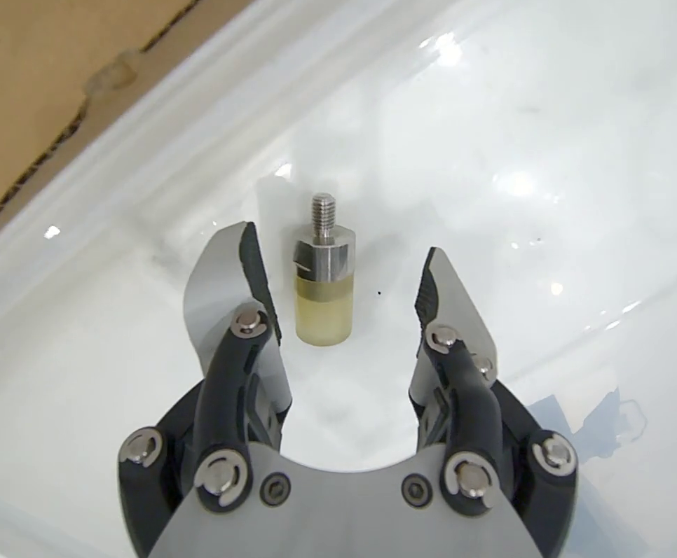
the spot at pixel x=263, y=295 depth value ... 4.2 inches
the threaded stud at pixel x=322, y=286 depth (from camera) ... 5.0 inches
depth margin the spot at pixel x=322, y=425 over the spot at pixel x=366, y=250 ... 2.0 inches
